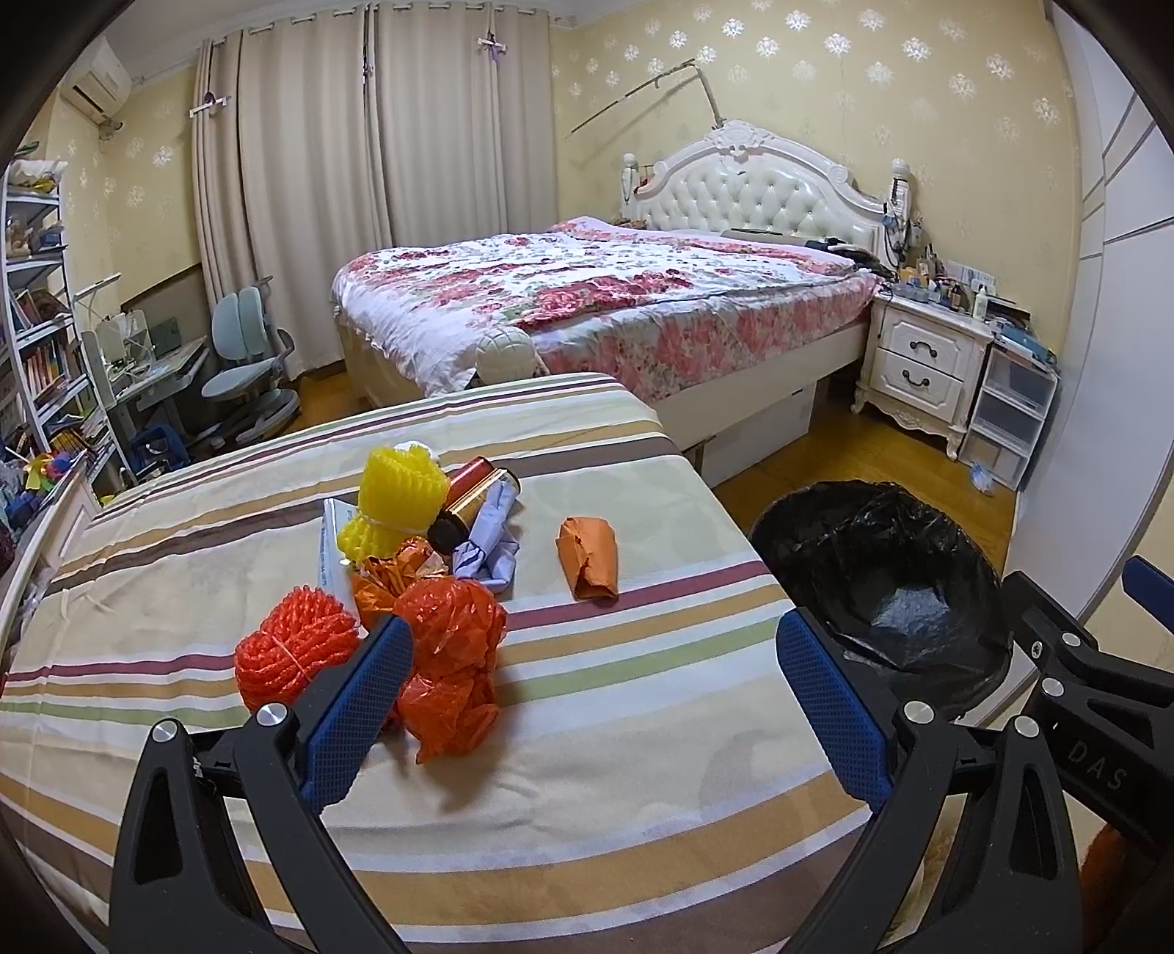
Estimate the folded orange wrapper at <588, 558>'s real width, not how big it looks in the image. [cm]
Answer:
About 3 centimetres.
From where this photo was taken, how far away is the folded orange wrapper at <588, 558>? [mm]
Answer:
About 235 millimetres from the camera.
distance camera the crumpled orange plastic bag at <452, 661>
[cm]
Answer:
Roughly 15 centimetres.
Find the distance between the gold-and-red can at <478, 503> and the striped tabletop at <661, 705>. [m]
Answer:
Just about 0.16 metres.
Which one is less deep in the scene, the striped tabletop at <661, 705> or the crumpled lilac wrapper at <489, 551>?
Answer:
The striped tabletop is closest.
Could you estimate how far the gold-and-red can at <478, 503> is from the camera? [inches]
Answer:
I'd estimate 11 inches.
